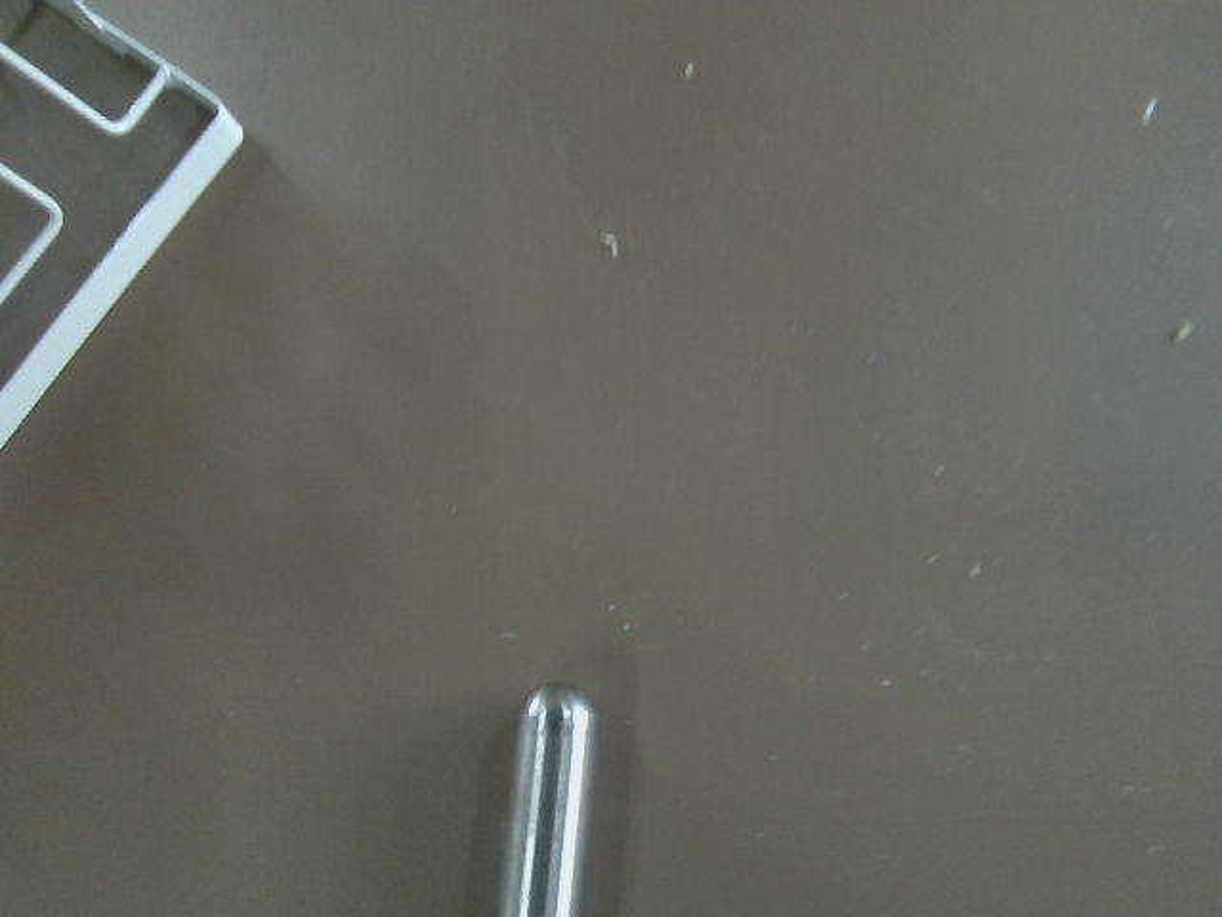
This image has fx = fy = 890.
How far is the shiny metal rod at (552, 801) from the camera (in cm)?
25.8
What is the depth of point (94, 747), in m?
0.262
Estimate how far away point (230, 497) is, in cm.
27.3
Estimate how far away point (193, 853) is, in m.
0.256
